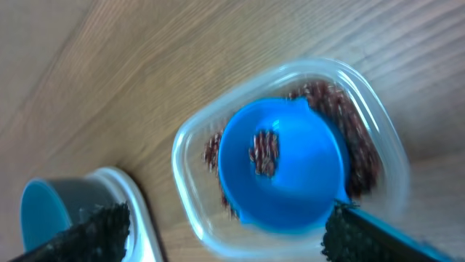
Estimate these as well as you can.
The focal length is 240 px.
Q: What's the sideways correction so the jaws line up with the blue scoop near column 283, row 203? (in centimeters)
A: 4 right
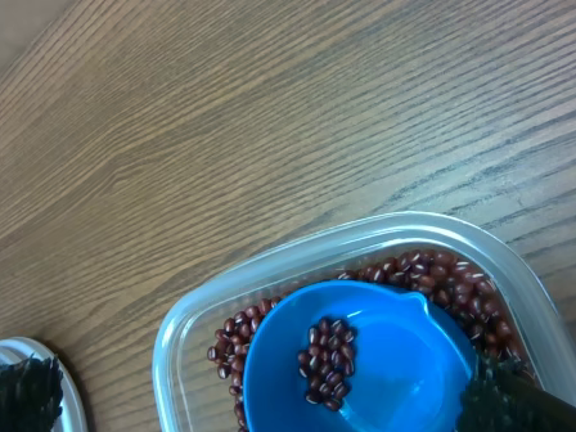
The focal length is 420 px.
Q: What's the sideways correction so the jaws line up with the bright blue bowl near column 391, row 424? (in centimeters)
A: 5 right
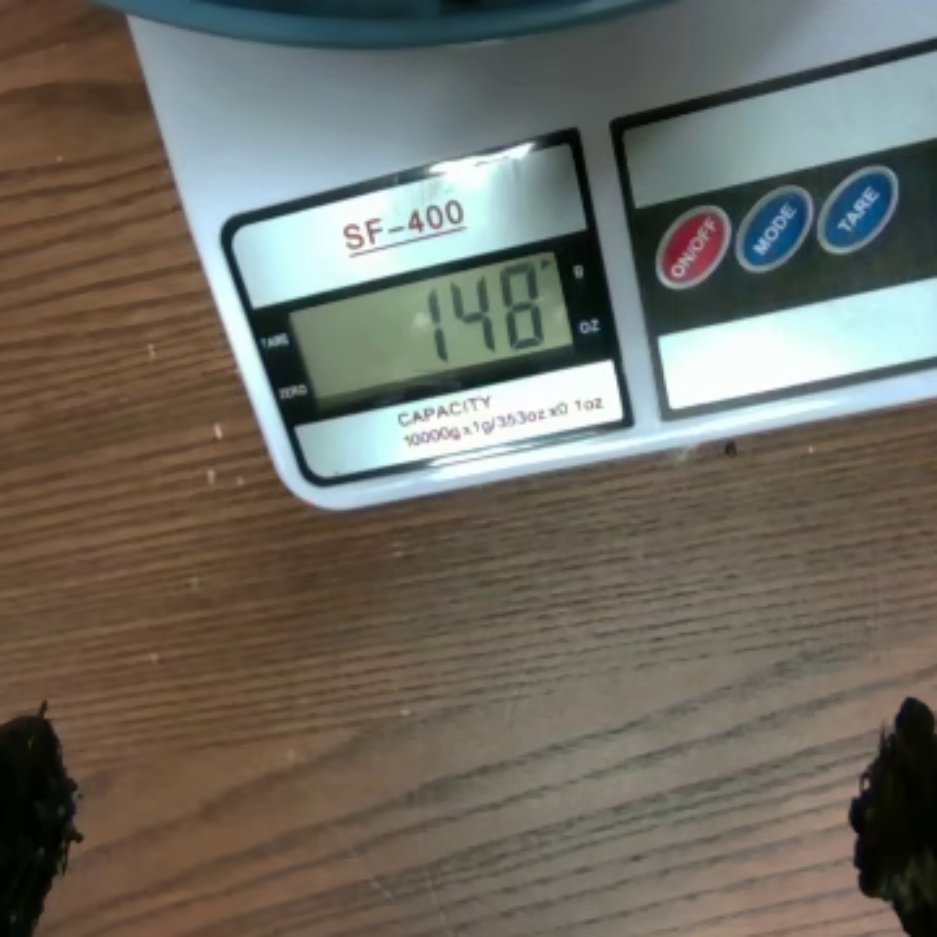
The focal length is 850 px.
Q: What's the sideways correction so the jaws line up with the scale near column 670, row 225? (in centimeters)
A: 3 right
